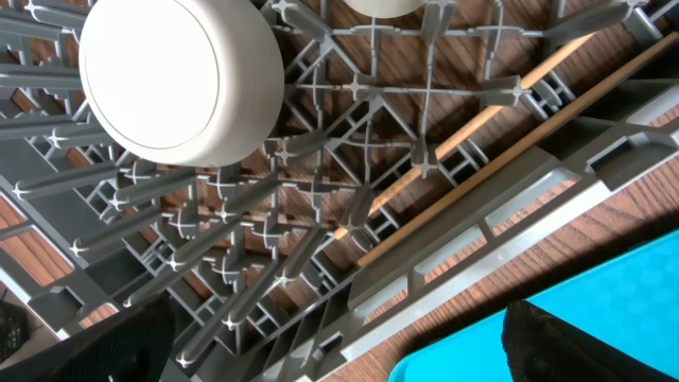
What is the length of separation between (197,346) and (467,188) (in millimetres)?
225

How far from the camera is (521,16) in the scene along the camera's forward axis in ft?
0.722

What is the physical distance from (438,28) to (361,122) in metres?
0.080

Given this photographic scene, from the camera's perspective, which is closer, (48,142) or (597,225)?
(597,225)

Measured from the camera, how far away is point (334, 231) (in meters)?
0.273

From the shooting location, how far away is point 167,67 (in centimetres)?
17.9

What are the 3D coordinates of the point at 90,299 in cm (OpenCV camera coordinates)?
(-19.6, 8.5, 26.7)

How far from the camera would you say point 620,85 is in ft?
0.685

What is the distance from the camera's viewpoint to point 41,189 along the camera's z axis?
23.0 centimetres

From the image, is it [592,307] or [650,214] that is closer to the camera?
[650,214]

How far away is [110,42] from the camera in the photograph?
0.181m

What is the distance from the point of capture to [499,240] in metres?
0.169

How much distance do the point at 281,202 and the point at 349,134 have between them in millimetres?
85

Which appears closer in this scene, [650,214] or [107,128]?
[107,128]

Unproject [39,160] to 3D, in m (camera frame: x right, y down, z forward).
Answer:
(-0.257, -0.026, 0.291)

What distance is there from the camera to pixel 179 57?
17.7 centimetres

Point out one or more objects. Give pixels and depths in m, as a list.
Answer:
- chopsticks (477,180): 0.242 m
- bowl (171,79): 0.180 m
- dish rack (509,244): 0.164 m

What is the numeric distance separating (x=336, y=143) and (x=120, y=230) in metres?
0.179
